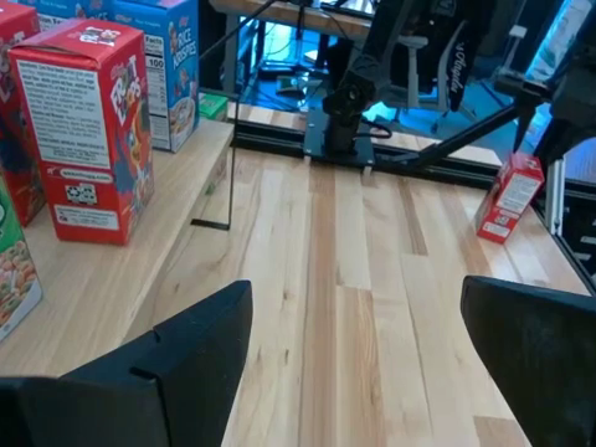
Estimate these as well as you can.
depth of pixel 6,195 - 18.9cm
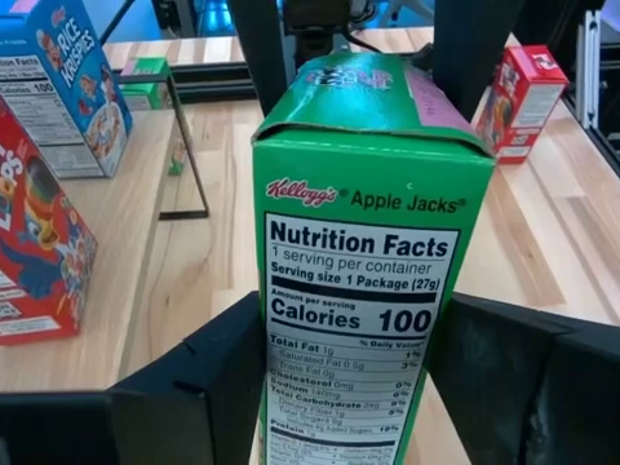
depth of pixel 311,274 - 8.8cm
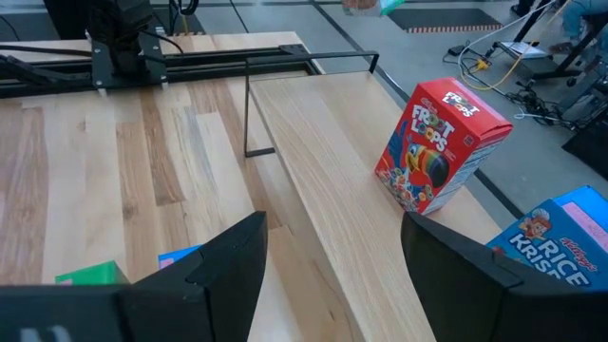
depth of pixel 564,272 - 19.5cm
